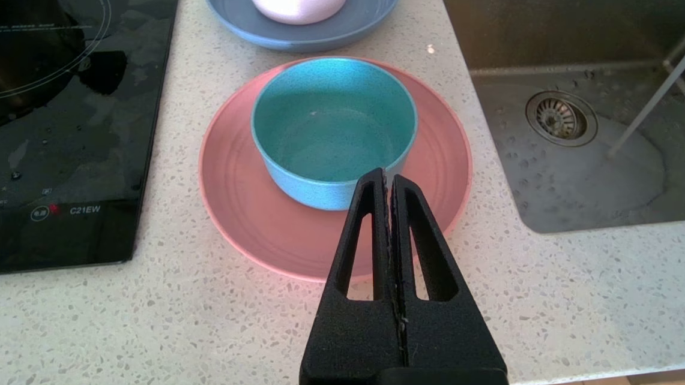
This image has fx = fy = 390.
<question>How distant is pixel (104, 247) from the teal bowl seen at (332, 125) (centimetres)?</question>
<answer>19.4</answer>
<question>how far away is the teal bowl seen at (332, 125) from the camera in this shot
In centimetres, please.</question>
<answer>32.0</answer>
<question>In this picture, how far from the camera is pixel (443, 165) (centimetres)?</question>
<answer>30.0</answer>
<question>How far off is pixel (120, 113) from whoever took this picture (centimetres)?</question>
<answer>34.5</answer>
